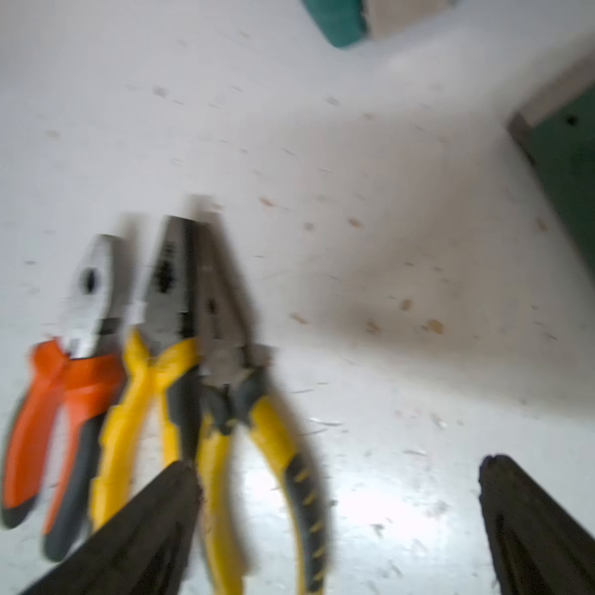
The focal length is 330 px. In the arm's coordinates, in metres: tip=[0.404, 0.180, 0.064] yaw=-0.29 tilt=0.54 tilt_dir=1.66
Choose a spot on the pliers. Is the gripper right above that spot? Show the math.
Pliers: pixel (76, 362)
Where the gripper would land: (359, 419)
Offset right in the picture ≈ -0.137 m
Offset up in the picture ≈ 0.019 m
Picture right, in the arm's axes = (cos(yaw), sin(yaw)) = (cos(-0.29), sin(-0.29)) = (0.958, -0.286)
Picture up, in the arm's axes = (-sin(yaw), cos(yaw)) = (0.286, 0.958)
Move = offset right · picture right + offset up · picture up = -0.137 · (0.958, -0.286) + 0.019 · (0.286, 0.958) = (-0.126, 0.057) m
Target = tip + move = (0.404, 0.180) + (-0.126, 0.057) = (0.278, 0.237) m
Distance to move = √((-0.126)² + 0.057²) = 0.138 m
Lined up (within 0.02 m)? 0.138 ≥ 0.02, so no
